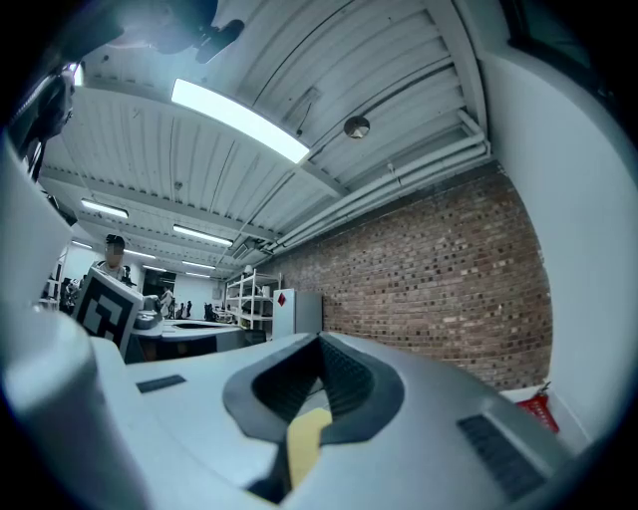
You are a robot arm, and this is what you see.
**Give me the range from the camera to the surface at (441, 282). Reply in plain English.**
In camera coordinates, the surface at (441, 282) has a depth of 1186 millimeters.

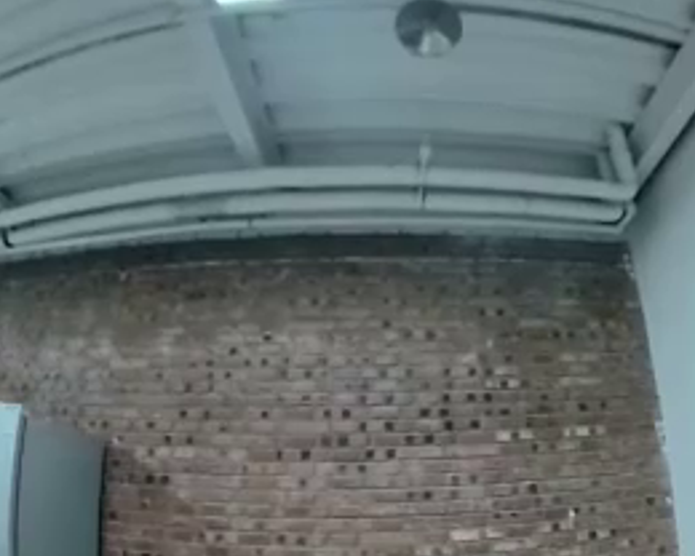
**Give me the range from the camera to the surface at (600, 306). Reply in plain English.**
In camera coordinates, the surface at (600, 306) has a depth of 1702 millimeters.

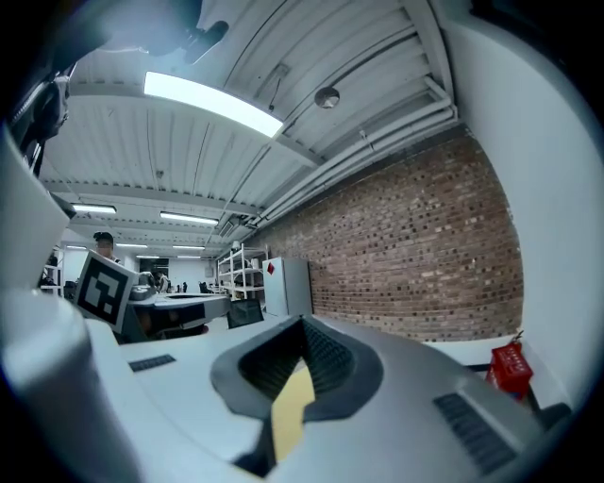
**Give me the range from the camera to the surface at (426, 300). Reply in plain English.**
In camera coordinates, the surface at (426, 300) has a depth of 1099 millimeters.

